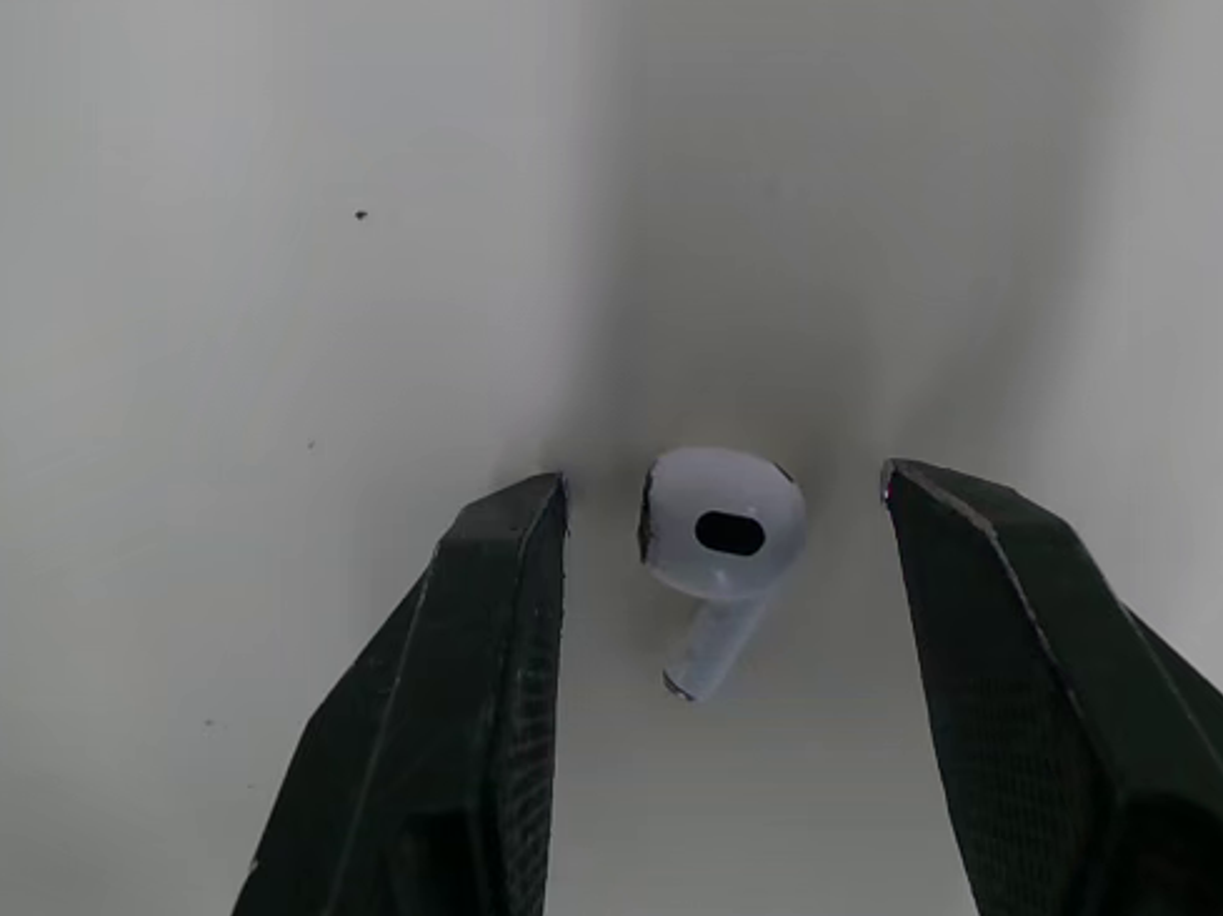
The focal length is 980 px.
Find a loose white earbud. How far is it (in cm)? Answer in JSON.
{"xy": [719, 544], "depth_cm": 10.0}
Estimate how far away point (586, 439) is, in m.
0.103
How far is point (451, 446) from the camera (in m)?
0.103
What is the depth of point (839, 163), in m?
0.092
